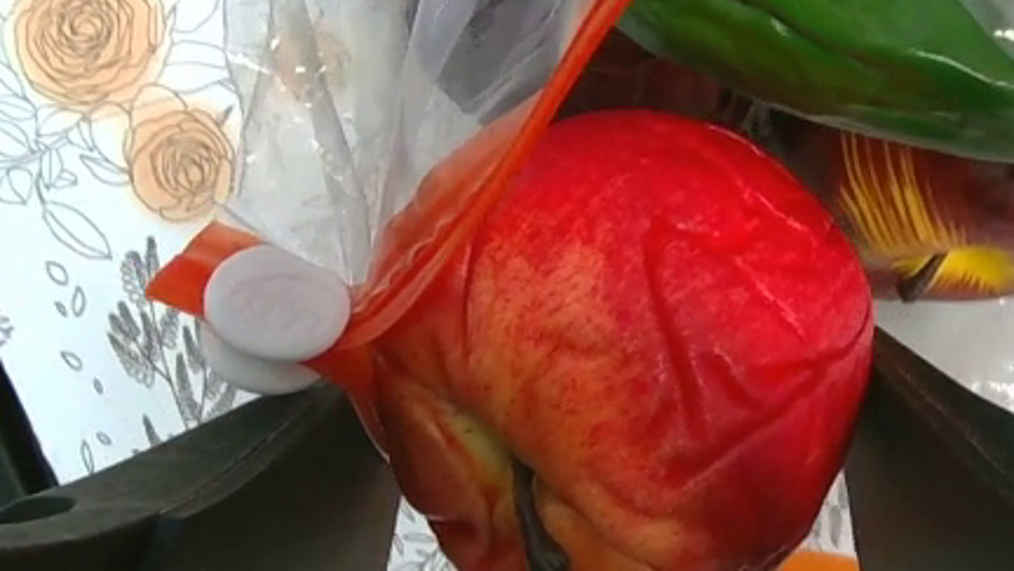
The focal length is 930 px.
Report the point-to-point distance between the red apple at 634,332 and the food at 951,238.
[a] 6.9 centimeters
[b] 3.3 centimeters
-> [a]
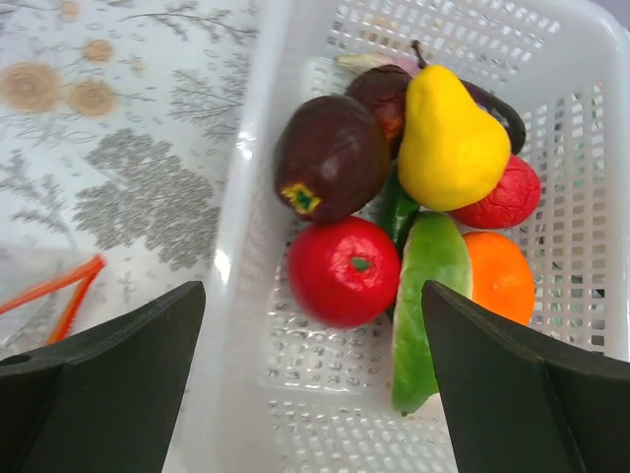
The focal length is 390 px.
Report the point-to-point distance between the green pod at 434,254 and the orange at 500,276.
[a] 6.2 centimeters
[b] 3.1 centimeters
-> [a]
